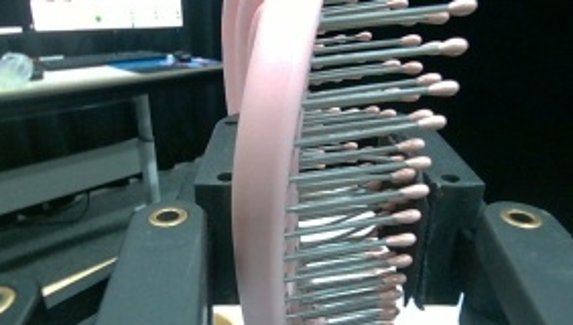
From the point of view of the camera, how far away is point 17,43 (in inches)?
57.09

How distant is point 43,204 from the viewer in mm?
1995

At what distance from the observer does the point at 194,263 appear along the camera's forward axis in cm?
6.5

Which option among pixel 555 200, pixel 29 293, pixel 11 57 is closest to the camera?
pixel 29 293

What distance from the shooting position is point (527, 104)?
40.37 inches

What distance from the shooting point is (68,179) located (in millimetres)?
1702

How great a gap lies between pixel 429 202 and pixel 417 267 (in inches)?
0.57

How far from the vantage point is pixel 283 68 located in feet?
0.225

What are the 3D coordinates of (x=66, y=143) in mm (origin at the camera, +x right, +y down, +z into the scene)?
(-946, -83, 1895)

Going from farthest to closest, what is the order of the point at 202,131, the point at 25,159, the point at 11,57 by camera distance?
the point at 202,131 → the point at 25,159 → the point at 11,57

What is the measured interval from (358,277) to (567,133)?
3.565 feet

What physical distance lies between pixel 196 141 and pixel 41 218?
865 mm

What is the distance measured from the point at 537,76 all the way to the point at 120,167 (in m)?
1.539

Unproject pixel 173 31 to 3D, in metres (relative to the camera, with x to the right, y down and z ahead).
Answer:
(-0.481, -0.559, 1.889)

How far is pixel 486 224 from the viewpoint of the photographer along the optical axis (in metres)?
0.076

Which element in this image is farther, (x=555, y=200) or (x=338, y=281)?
(x=555, y=200)

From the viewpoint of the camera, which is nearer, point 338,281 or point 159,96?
point 338,281

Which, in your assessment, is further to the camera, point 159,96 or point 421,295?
point 159,96

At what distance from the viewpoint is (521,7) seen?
3.282ft

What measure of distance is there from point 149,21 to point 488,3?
1248 millimetres

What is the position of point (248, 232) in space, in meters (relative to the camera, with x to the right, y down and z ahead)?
(-0.006, 0.012, 0.073)

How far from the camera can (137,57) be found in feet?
5.190

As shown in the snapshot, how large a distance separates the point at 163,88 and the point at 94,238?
91.2cm
